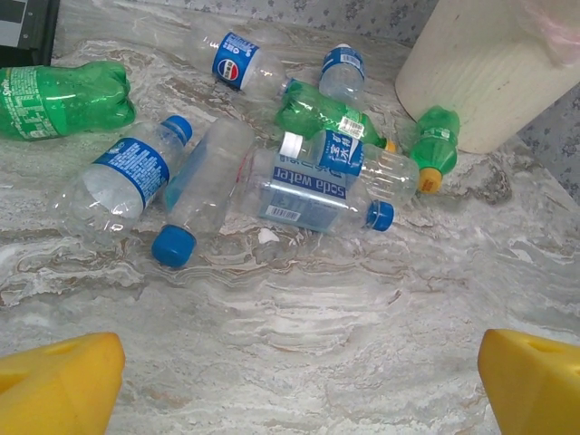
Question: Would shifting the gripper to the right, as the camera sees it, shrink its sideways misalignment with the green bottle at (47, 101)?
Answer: No.

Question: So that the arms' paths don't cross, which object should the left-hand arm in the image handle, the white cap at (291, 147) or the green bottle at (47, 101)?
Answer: The green bottle.

